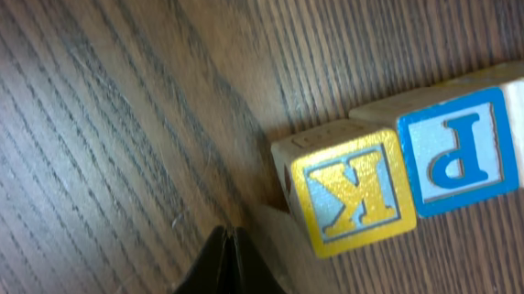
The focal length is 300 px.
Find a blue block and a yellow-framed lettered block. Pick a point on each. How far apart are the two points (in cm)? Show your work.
Blue block: at (455, 137), depth ≈ 7.9 cm
Yellow-framed lettered block: at (350, 198), depth ≈ 8.0 cm
Gap across the image ≈ 3.2 cm
Depth gap = 8.0 - 7.9 = 0.1 cm
Straight-line distance = √(gap across the image² + depth gap²) = √(3.2² + 0.1²) = 3.2 cm
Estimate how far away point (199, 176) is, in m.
0.109
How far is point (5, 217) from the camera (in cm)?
10.9
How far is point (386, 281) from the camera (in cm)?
11.6
